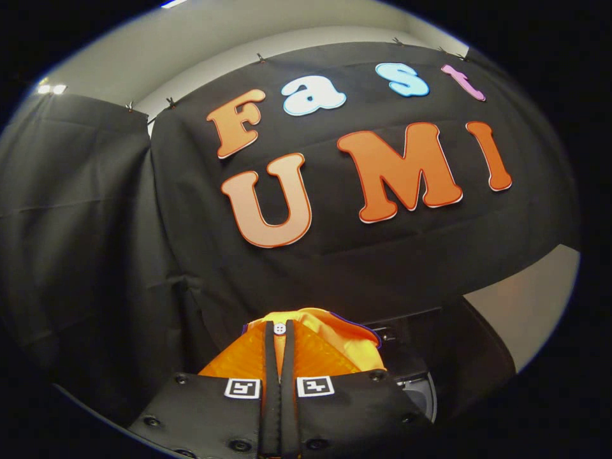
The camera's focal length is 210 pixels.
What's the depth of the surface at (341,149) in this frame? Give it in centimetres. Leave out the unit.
61.5
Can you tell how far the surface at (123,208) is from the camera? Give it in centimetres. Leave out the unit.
54.5
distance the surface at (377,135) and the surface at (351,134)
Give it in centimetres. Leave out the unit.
8.7
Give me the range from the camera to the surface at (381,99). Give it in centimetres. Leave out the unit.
57.0
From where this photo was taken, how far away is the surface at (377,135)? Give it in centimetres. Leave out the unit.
58.6
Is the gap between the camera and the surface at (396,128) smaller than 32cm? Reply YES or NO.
NO
